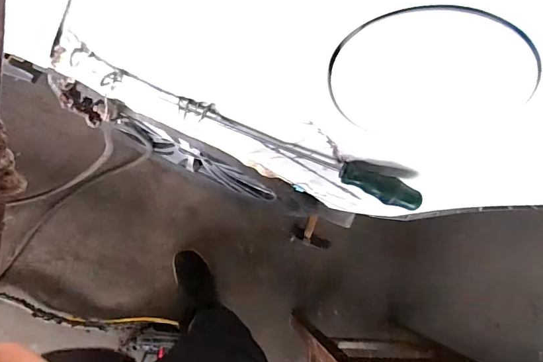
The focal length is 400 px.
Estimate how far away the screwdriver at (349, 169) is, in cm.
45.3
